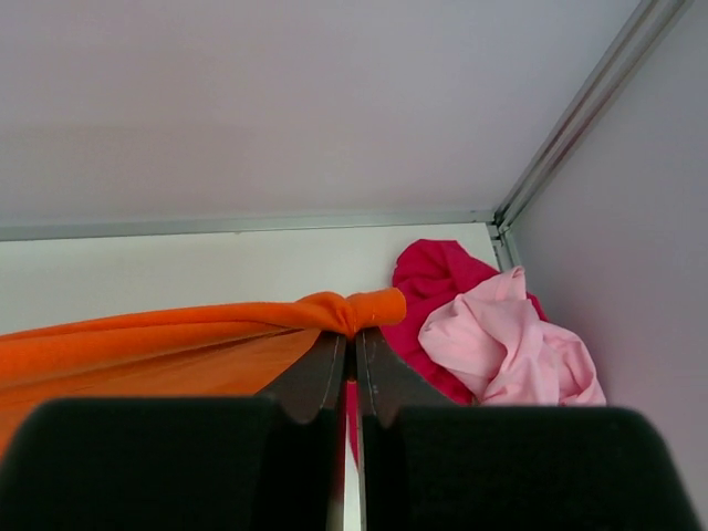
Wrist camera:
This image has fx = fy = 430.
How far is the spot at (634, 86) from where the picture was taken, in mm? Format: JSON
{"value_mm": 475}
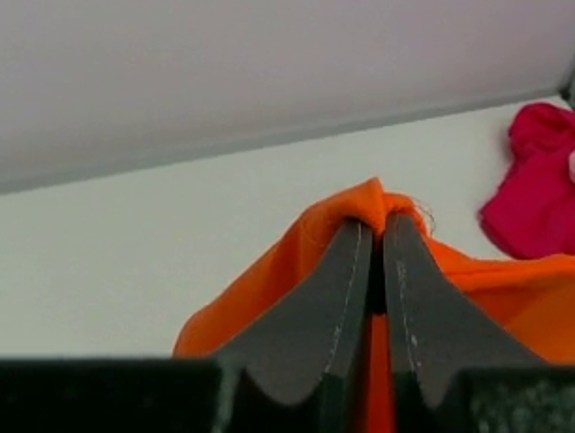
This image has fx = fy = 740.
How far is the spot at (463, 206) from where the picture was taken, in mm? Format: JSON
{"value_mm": 943}
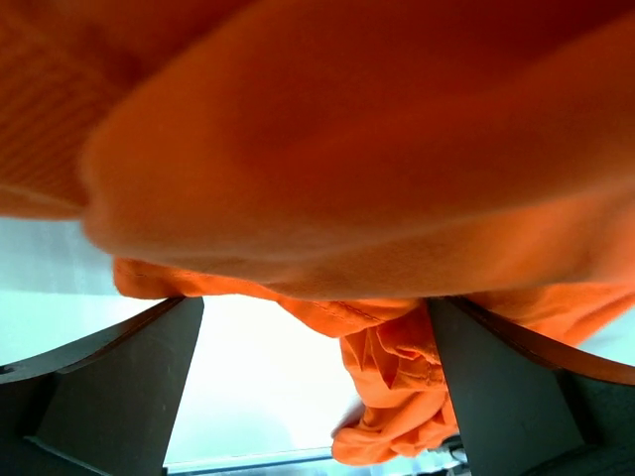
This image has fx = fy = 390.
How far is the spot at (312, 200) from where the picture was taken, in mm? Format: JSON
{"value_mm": 78}
